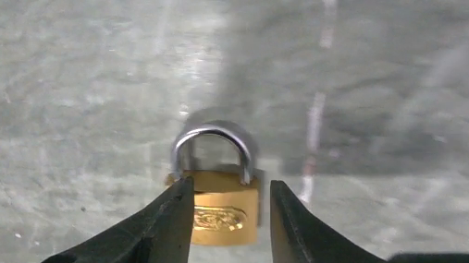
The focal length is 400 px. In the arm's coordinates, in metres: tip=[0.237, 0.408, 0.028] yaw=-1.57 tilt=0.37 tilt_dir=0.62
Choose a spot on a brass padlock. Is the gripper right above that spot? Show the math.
Brass padlock: pixel (226, 189)
Going straight down, the gripper lands at: (235, 174)
Error right in the image: about -0.003 m
Error up in the image: about -0.005 m
Image right, in the arm's axes = (cos(yaw), sin(yaw)) = (cos(-1.57), sin(-1.57)) = (0.001, -1.000)
Image up, in the arm's axes = (-sin(yaw), cos(yaw)) = (1.000, 0.001)
Move = error right * image right + error up * image up = -0.003 * (0.001, -1.000) + (-0.005) * (1.000, 0.001) = (-0.005, 0.003) m
Target = tip + move = (0.237, 0.408) + (-0.005, 0.003) = (0.232, 0.411) m
Distance to move = sqrt((-0.005)^2 + 0.003^2) = 0.006 m
Lined up (within 0.02 m)? 0.006 < 0.02, so yes
